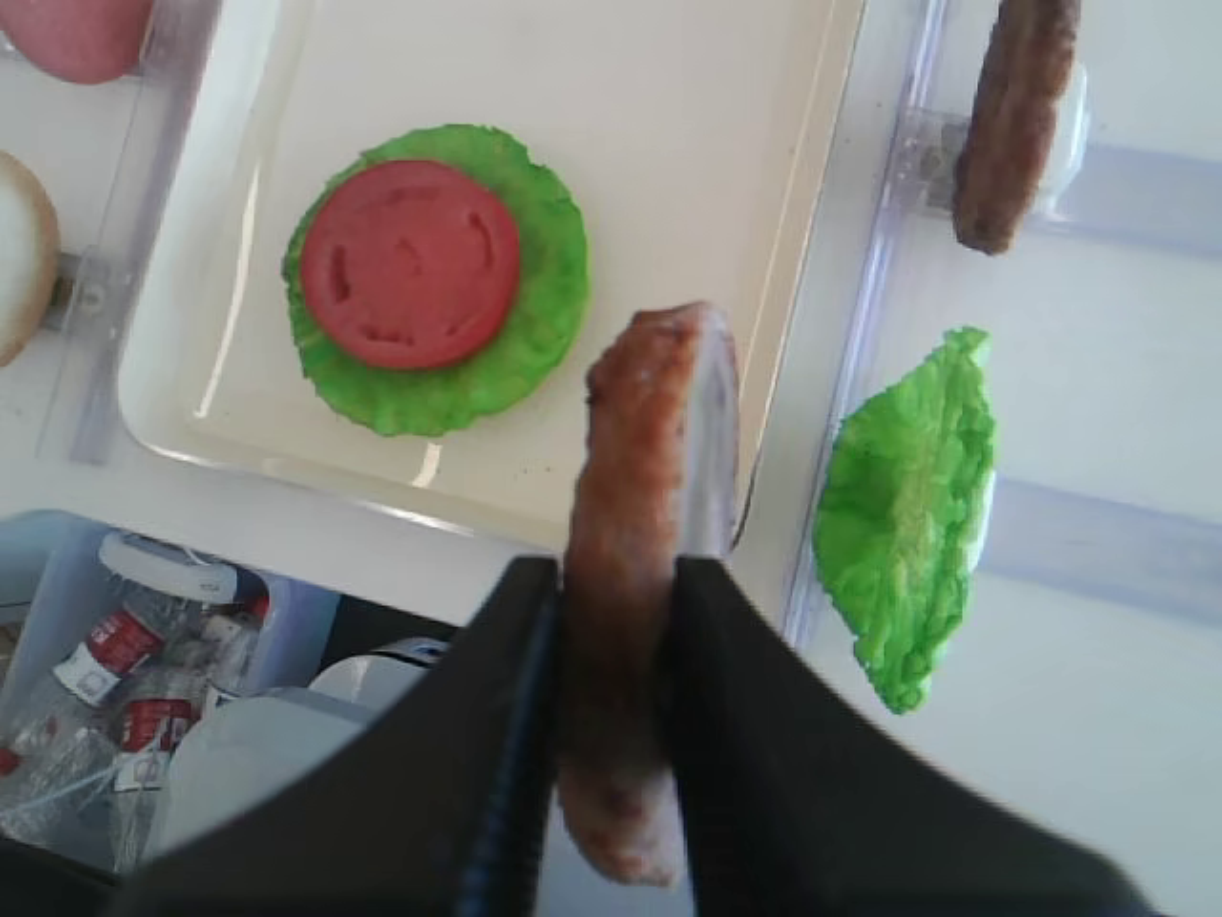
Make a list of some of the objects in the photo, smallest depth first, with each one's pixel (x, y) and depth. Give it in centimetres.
green lettuce leaf: [902, 509]; 30.6 cm
green lettuce leaf: [547, 316]; 34.4 cm
red tomato slice: [407, 264]; 34.9 cm
beige tray: [692, 138]; 36.6 cm
plastic bottle: [163, 703]; 104.0 cm
plastic bottle: [235, 639]; 106.0 cm

